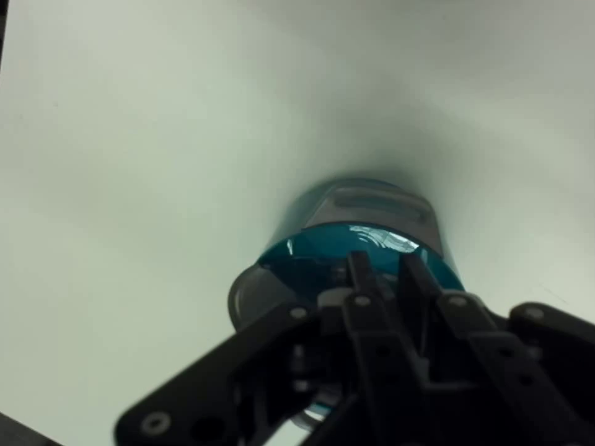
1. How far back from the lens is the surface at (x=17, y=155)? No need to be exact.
33cm
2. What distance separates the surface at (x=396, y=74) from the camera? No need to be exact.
26cm
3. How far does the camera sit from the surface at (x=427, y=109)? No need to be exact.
26cm
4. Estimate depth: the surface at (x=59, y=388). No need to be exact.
43cm
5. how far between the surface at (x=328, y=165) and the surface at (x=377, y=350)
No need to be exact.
20cm
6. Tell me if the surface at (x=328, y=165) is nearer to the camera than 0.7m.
yes
